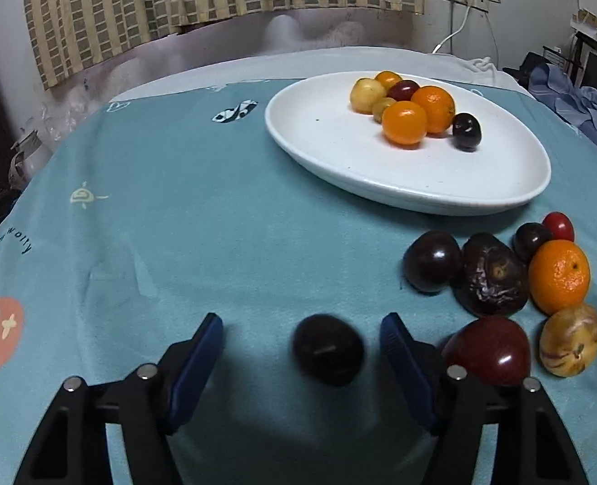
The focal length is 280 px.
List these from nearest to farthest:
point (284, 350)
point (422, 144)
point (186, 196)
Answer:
point (284, 350)
point (186, 196)
point (422, 144)

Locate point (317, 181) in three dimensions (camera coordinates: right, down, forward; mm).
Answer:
(14, -43, 193)

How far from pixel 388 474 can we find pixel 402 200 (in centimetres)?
13.2

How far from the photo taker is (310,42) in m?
0.823

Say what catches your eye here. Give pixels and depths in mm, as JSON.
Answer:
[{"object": "dark round plum", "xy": [329, 348], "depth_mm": 108}]

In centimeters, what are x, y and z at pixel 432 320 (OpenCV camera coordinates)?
(6.6, 3.8, 12.2)

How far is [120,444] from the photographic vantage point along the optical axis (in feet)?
0.273

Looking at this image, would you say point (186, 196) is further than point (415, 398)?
Yes

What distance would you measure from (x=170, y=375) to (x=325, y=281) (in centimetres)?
9.0

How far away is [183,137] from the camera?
261 millimetres

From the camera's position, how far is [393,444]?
0.287 ft

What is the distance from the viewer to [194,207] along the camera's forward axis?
18.7 cm

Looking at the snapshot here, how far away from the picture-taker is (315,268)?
148mm

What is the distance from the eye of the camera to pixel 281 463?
86 millimetres

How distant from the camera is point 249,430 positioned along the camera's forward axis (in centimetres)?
9.6

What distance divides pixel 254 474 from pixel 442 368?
8.3 centimetres

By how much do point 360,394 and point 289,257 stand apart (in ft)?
0.267
